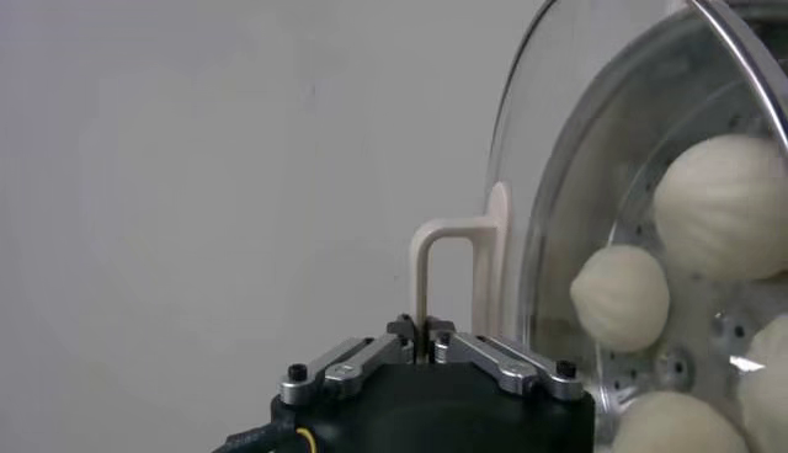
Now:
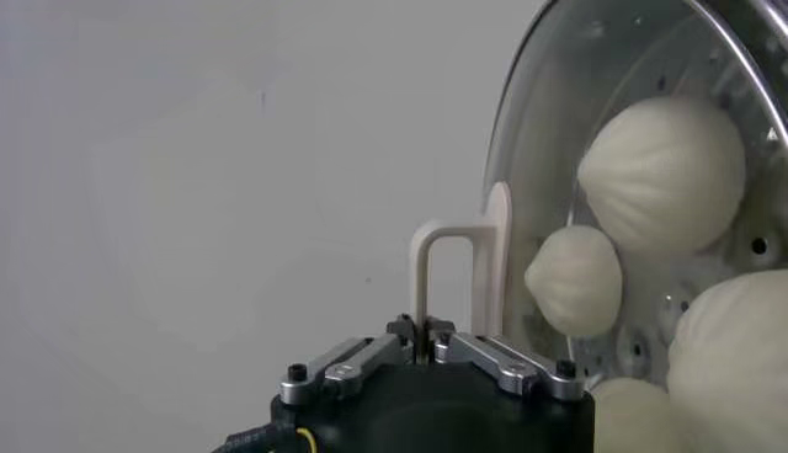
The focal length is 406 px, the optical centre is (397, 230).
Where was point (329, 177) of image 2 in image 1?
[365, 173]
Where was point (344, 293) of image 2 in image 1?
[366, 288]
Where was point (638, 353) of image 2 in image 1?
[679, 370]
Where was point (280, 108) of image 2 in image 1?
[325, 101]
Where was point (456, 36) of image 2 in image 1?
[504, 51]
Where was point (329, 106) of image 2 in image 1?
[374, 104]
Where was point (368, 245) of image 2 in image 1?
[396, 244]
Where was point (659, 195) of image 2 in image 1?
[740, 224]
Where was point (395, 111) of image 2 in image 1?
[437, 117]
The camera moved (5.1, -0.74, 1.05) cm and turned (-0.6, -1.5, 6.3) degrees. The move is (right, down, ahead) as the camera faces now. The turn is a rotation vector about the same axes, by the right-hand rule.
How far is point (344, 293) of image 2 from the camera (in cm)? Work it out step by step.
Match in image 1: (366, 288)
Lens distortion: small
Without the rotation = (366, 288) rotated by (0.6, 1.5, -6.3) degrees = (383, 286)
Parallax in x = 383 − 344 = 39 px
Pixels from centre = 383 − 397 = -14 px
Depth = (focal length × move right − pixels from centre × move ahead) ÷ parallax = (406 × 5.1 − (-14) × 1.05) ÷ 39 = (2070.6 − (-14.7)) ÷ 39 = 2085.3 ÷ 39 = 53.5 cm
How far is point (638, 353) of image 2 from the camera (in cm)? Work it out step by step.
Match in image 1: (679, 370)
Lens distortion: small
Without the rotation = (679, 370) rotated by (0.6, 1.5, -6.3) degrees = (708, 335)
Parallax in x = 708 − 638 = 70 px
Pixels from centre = 708 − 397 = 311 px
Depth = (focal length × move right − pixels from centre × move ahead) ÷ parallax = (406 × 5.1 − 311 × 1.05) ÷ 70 = (2070.6 − 326.55) ÷ 70 = 1744.05 ÷ 70 = 24.9 cm
